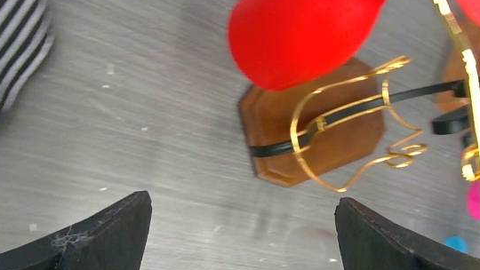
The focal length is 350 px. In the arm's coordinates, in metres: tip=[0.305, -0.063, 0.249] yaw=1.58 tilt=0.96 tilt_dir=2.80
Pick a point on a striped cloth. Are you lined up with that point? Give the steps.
Striped cloth: at (7, 25)
Going straight down, the gripper lands at: (143, 175)
Gap right in the picture ≈ -0.116 m
Gap up in the picture ≈ 0.125 m
Picture right, in the arm's axes = (cos(yaw), sin(yaw)) = (cos(1.58), sin(1.58)) = (-0.009, 1.000)
Picture up, in the arm's axes = (-sin(yaw), cos(yaw)) = (-1.000, -0.009)
Move = gap right × picture right + gap up × picture up = -0.116 × (-0.009, 1.000) + 0.125 × (-1.000, -0.009) = (-0.124, -0.117) m
Target = tip + move = (0.305, -0.063) + (-0.124, -0.117) = (0.181, -0.180) m
Length of the move = √((-0.124)² + (-0.117)²) = 0.170 m
Lined up (within 0.02 m)? 0.170 ≥ 0.02, so no
